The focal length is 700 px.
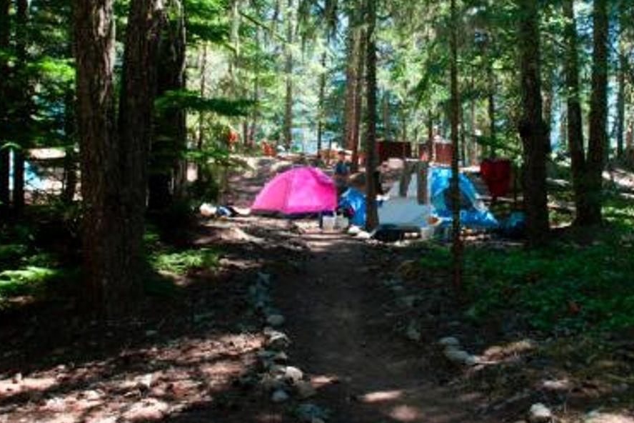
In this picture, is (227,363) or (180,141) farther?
(180,141)

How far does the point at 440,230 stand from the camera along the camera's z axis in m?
14.4

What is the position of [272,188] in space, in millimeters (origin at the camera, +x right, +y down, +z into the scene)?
(-1253, -695, 20043)

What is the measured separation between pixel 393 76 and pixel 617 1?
29.0ft

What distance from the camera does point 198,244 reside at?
11818 mm

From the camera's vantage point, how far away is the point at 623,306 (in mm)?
8408

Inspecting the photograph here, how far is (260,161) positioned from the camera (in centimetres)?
3362

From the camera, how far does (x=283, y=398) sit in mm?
6049

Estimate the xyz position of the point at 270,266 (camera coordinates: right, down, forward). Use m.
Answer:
(-0.73, 0.82, 11.29)

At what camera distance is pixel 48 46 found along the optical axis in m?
11.5

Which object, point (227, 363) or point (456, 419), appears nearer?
point (456, 419)

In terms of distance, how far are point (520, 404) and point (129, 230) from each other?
15.9 ft

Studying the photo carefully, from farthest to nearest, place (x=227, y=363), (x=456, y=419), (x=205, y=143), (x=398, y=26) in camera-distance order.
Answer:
(x=205, y=143), (x=398, y=26), (x=227, y=363), (x=456, y=419)

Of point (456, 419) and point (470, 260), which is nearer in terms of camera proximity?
point (456, 419)

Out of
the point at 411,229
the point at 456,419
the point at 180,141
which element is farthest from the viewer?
the point at 411,229

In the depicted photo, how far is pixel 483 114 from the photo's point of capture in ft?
146

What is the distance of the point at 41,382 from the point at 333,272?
17.8ft

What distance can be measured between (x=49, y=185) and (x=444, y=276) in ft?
33.7

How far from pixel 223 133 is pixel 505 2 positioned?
7.09 meters

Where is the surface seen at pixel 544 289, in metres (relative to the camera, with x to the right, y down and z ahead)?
(3.01, 0.99, 9.34)

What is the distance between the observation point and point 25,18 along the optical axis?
387 inches

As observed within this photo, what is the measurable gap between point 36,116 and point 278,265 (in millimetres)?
4311

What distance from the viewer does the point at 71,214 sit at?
10.6m
